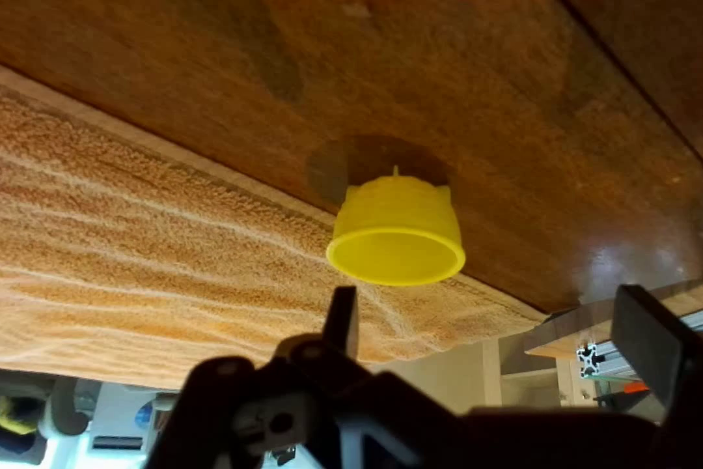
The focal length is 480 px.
### For my lab report, what is the width of the yellow cup at pixel (396, 243) in centimetres?
5.6 cm

### Please report the distance between the lens and the yellow cup at pixel (396, 243). (Unit: centimetres)
22.2 cm

